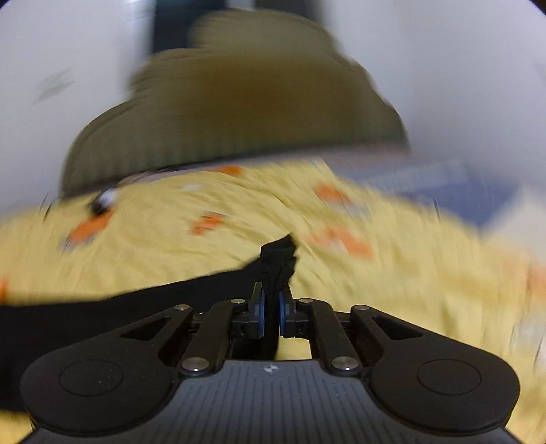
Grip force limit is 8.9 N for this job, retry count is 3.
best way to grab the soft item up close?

Pinch the raised fold of the black cloth and lift it slowly so it doesn't drag the sheet.

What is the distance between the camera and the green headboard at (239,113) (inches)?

44.3 in.

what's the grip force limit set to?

The grip force limit is 8.9 N.

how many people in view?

None

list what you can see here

Black cloth, bed with yellow patterned sheet, olive headboard, black gripper

